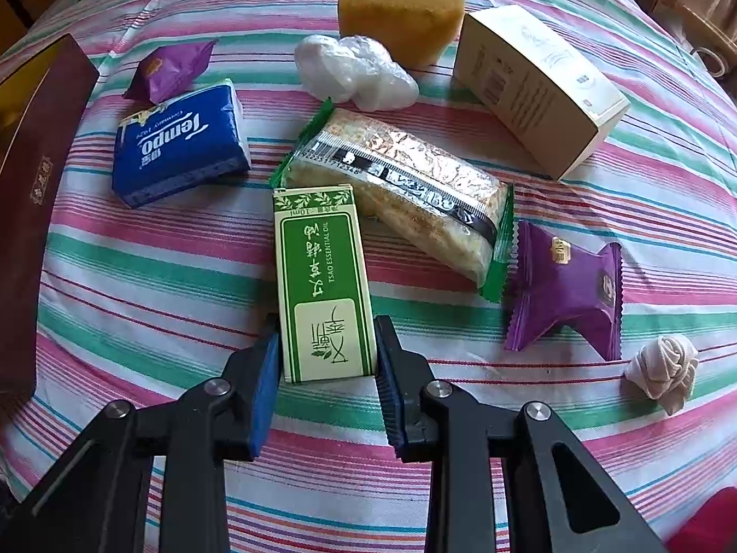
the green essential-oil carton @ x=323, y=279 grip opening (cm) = 3.0
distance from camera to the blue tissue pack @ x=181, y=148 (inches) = 5.8
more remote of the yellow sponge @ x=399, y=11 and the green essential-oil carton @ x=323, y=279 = yellow sponge
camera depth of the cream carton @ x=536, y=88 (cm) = 13.6
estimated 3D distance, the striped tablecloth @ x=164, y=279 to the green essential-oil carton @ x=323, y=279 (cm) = 8.9
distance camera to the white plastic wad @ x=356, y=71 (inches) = 5.8
